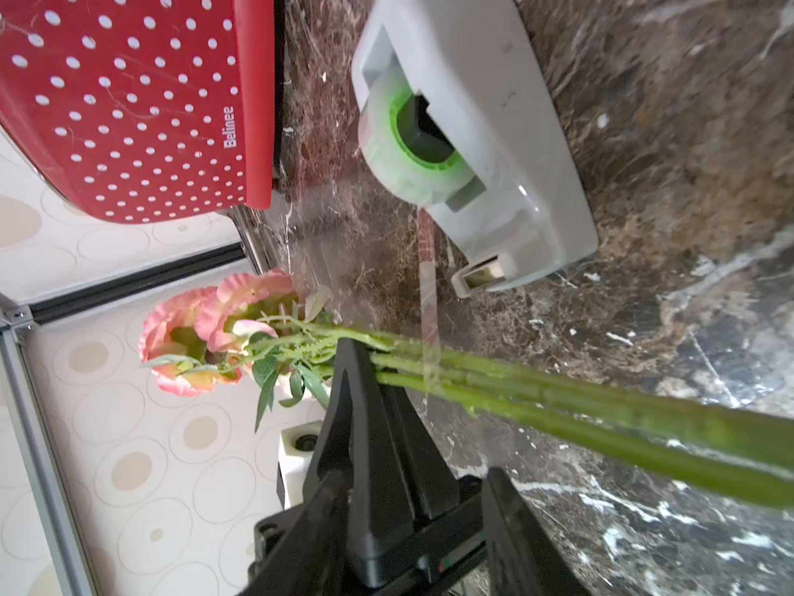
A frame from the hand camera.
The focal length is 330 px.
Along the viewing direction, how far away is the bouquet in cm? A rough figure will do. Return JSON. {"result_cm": 21}
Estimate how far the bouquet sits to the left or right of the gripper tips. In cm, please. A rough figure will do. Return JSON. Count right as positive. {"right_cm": -10}
